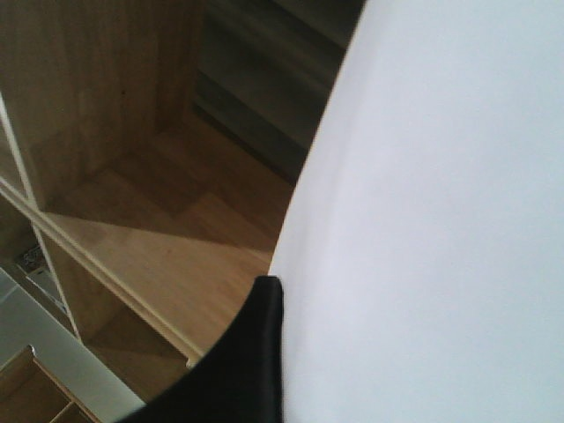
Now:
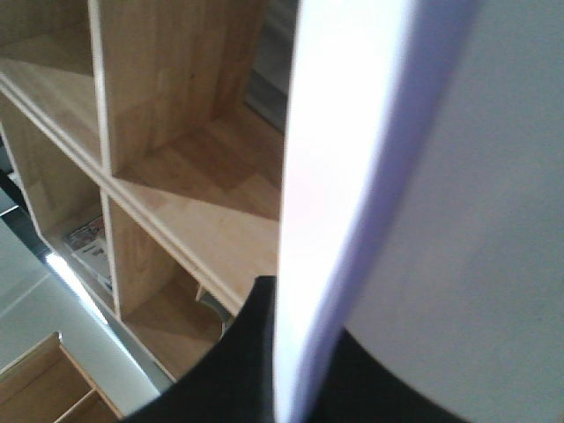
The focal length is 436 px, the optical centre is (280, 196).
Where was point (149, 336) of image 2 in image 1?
[115, 358]
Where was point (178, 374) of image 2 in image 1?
[147, 396]
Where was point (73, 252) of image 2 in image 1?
[27, 274]
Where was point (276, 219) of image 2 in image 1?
[232, 244]
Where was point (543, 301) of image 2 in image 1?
hidden
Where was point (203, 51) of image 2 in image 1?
[132, 64]
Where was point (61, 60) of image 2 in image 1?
out of view
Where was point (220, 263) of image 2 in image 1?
[168, 303]
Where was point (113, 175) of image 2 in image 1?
[41, 210]
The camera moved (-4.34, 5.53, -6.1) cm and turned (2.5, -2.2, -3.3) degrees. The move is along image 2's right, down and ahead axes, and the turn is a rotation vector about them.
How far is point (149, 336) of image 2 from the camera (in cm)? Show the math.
Same point in image 1: (115, 358)
Lens distortion: small
Corrected for the turn = (115, 358) rotated by (-2.5, 2.2, 3.3) degrees = (122, 368)
Disparity in y = 368 - 336 = 32 px
Pixels from centre = 368 - 196 = 172 px
Depth = (focal length · move down - pixels from centre · move ahead) / disparity = (436 · 5.53 - 172 · (-6.1)) / 32 = (2411.08 - (-1049.2)) / 32 = 3460.28 / 32 = 108.1 cm
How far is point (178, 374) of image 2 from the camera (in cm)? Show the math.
Same point in image 1: (147, 396)
Lens distortion: small
Corrected for the turn = (147, 396) rotated by (-2.5, 2.2, 3.3) degrees = (151, 409)
Disparity in y = 409 - 374 = 35 px
Pixels from centre = 409 - 196 = 213 px
Depth = (focal length · move down - pixels from centre · move ahead) / disparity = (436 · 5.53 - 213 · (-6.1)) / 35 = (2411.08 - (-1299.3)) / 35 = 3710.38 / 35 = 106.0 cm
